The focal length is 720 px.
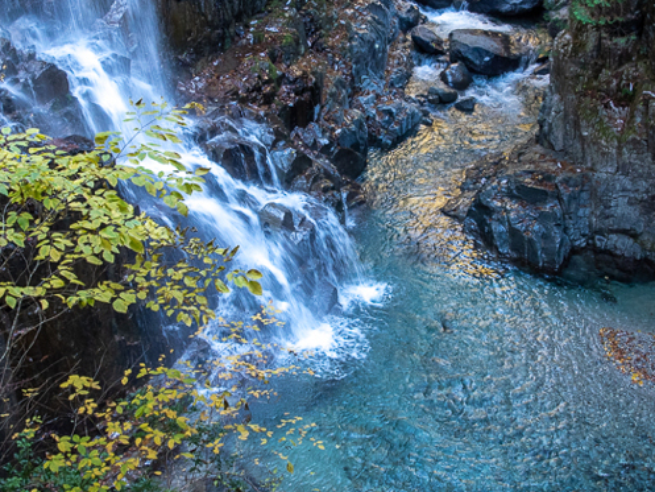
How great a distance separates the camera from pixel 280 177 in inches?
544

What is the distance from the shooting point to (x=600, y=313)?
11387 millimetres

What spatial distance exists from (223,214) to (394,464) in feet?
16.2

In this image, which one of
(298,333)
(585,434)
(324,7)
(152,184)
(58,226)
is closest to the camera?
(152,184)

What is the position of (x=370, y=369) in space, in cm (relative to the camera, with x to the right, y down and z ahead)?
(63, 176, 1056)

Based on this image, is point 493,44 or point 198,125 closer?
point 198,125

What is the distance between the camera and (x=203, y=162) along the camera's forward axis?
41.4 feet

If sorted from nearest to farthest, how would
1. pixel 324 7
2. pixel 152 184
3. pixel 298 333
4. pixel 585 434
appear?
pixel 152 184
pixel 585 434
pixel 298 333
pixel 324 7

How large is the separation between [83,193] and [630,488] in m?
7.24

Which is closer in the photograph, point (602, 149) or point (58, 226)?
point (58, 226)

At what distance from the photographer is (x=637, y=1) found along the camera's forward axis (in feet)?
38.1

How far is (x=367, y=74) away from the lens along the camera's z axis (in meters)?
17.1

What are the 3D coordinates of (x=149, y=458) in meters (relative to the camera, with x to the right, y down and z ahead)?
(-1.41, 1.67, 5.92)

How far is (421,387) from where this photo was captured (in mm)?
10198

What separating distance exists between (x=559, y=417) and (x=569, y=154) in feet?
16.4

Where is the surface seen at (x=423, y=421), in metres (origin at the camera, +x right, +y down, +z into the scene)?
(1.26, 2.27, 9.67)

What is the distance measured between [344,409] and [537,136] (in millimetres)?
6697

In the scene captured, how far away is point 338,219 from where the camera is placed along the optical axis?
43.9 ft

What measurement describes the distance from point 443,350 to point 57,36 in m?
9.03

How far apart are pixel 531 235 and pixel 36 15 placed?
386 inches

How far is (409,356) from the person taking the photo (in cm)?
1074

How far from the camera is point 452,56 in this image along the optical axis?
1828 cm

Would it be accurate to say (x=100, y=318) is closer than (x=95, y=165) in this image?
No
